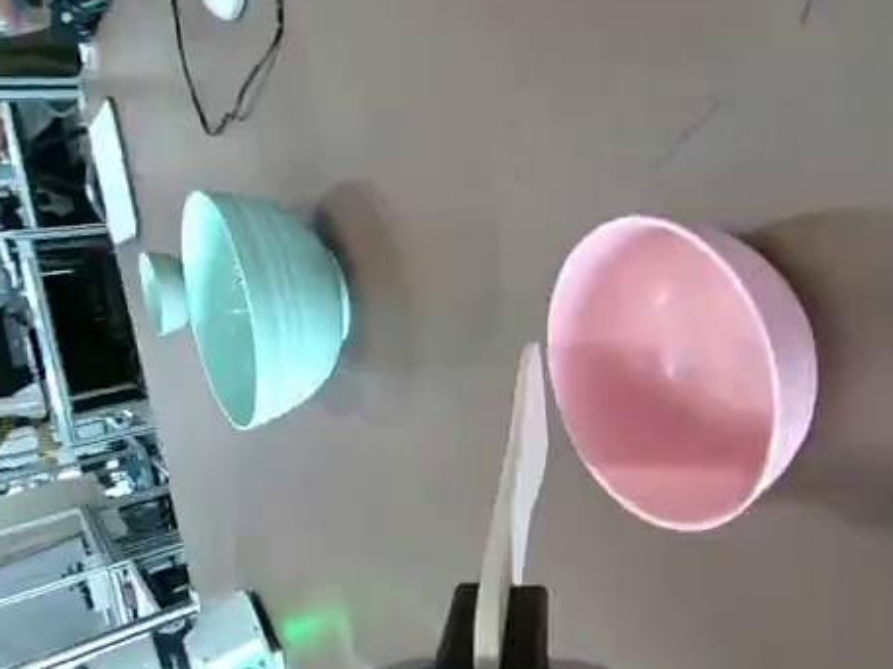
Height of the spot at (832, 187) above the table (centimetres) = 0.0
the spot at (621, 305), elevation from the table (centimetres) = 3.1
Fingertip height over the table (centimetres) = 17.8
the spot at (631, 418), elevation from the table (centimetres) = 3.6
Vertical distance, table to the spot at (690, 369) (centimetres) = 1.7
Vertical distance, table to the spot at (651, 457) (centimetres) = 4.0
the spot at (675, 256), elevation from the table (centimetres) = 2.8
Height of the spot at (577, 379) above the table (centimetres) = 5.0
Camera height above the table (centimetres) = 25.0
